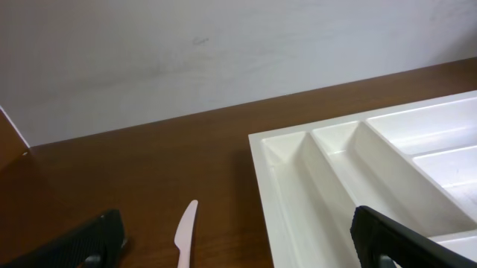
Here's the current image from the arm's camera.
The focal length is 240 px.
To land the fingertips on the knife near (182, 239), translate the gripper 6.9 cm to the left, 17.6 cm down and 14.0 cm forward.
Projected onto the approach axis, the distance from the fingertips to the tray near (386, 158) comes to 19.6 cm.
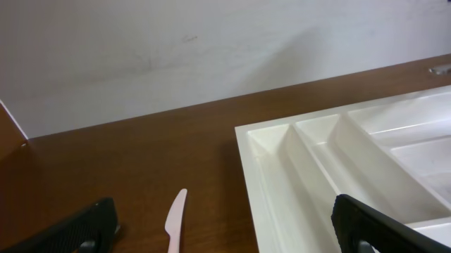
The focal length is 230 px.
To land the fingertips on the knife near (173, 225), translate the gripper 6.9 cm to the left, 17.5 cm down and 14.0 cm forward.
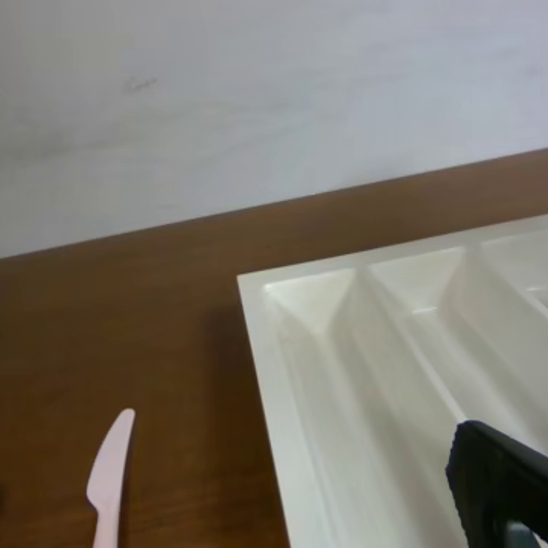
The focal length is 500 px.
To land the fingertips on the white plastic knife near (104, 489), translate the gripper 6.9 cm to the left, 17.6 cm down and 14.0 cm forward.
